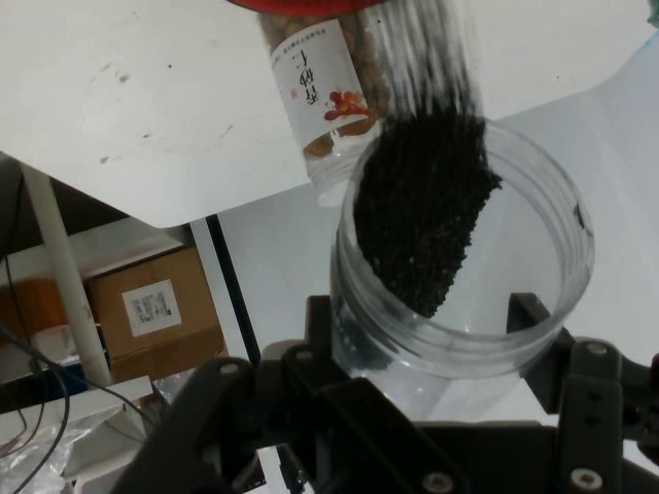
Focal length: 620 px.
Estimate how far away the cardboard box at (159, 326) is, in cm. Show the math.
Physical size: about 24.1 cm
Edges: (140, 264), (173, 372)
Size in the image = sqrt((173 - 140)^2 + (372 - 264)^2) = 113 px
Depth = focal length * physical size / size in the image = 620 * 24.1 / 113 = 132.2 cm
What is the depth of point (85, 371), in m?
1.080
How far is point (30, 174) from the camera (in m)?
1.152
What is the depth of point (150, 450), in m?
0.107
